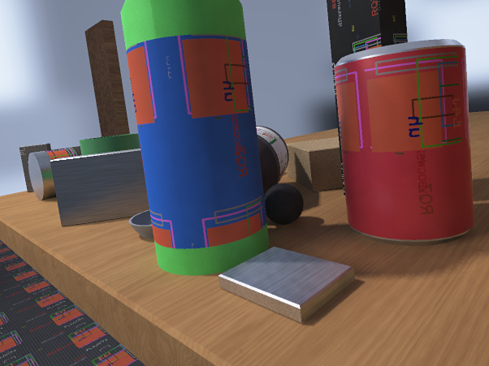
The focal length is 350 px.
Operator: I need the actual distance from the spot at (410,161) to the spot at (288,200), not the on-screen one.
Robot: 8.7 centimeters
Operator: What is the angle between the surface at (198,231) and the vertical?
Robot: 0°
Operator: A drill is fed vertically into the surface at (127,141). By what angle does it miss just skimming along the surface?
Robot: 0°
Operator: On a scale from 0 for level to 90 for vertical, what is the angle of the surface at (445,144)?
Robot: 90°
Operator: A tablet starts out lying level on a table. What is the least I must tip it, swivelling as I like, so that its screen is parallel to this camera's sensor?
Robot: 79°
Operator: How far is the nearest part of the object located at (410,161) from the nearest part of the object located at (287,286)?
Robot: 4.4 centimeters
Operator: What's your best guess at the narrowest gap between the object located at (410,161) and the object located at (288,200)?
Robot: 3.1 centimeters
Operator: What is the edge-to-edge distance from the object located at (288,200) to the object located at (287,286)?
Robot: 4.6 centimeters
